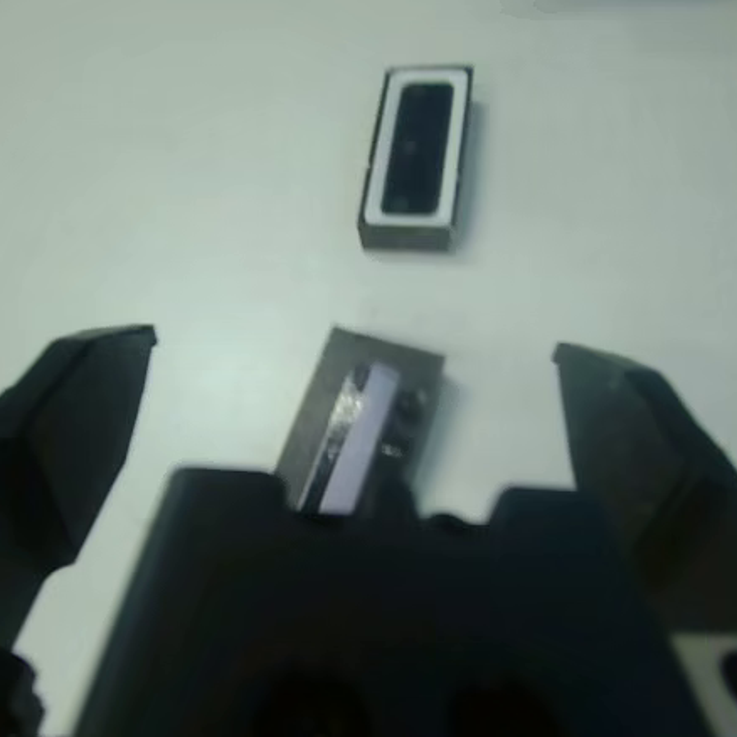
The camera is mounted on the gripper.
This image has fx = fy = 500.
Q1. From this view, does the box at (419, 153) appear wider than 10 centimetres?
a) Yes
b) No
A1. b

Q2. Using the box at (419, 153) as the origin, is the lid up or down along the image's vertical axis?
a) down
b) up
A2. a

